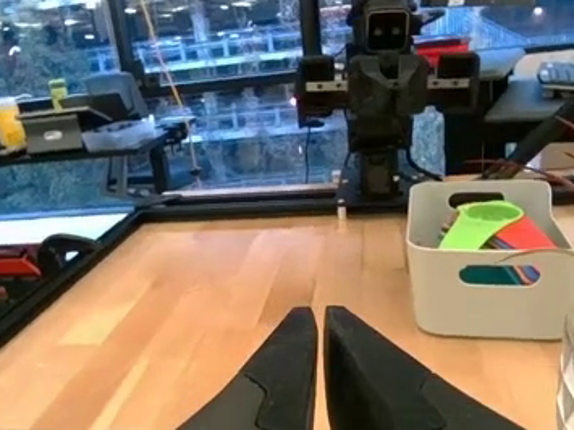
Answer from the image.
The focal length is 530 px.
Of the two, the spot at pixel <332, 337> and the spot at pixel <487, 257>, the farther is the spot at pixel <487, 257>.
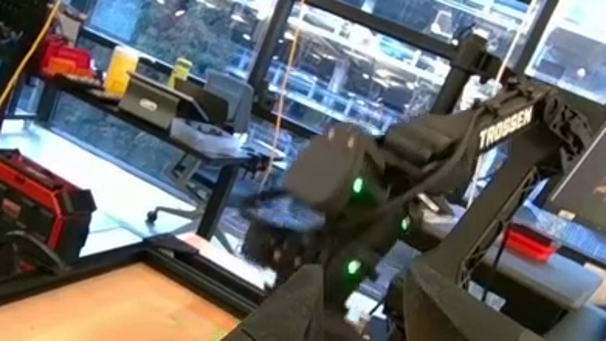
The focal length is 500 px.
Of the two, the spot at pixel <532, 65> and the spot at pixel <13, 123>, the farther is the spot at pixel <13, 123>.
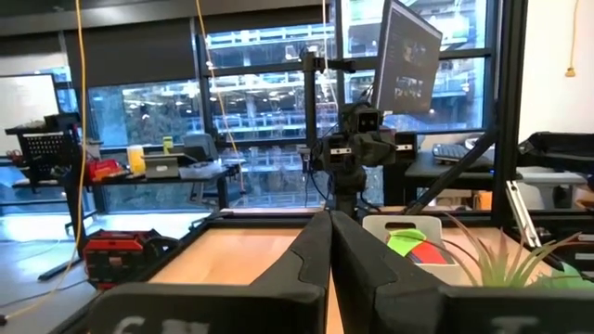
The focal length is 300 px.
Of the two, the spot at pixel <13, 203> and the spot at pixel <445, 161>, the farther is the spot at pixel <13, 203>.
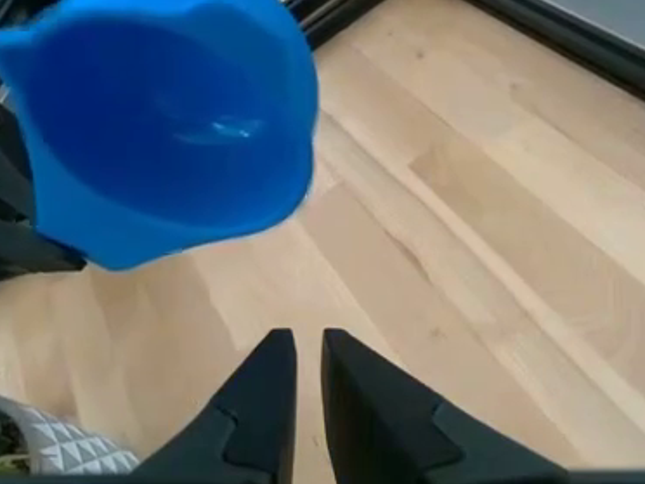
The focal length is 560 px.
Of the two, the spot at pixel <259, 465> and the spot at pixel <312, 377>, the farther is the spot at pixel <312, 377>.
